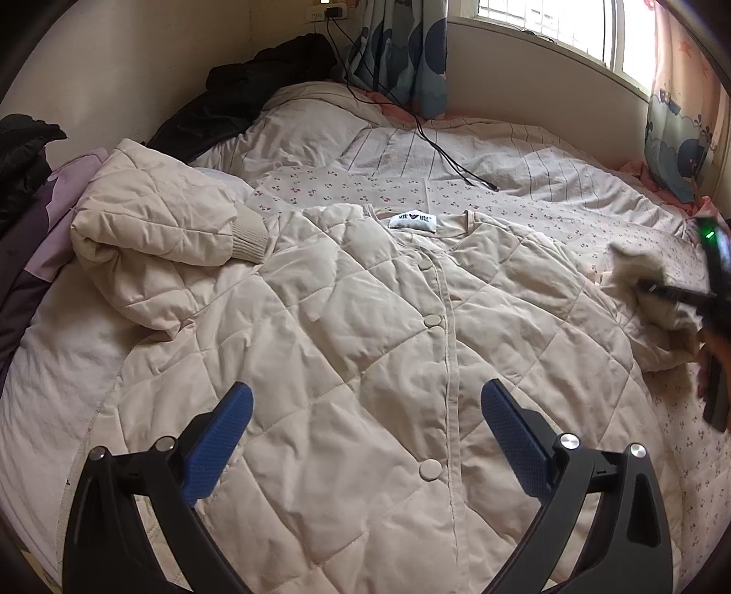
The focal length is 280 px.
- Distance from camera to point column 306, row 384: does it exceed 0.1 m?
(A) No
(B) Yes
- B
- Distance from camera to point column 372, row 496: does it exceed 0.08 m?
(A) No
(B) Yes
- B
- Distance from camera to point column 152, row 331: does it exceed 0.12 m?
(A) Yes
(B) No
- A
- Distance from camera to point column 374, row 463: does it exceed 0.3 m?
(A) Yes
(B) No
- B
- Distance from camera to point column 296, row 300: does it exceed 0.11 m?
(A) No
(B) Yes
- B
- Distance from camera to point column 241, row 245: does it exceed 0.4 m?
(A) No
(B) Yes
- A
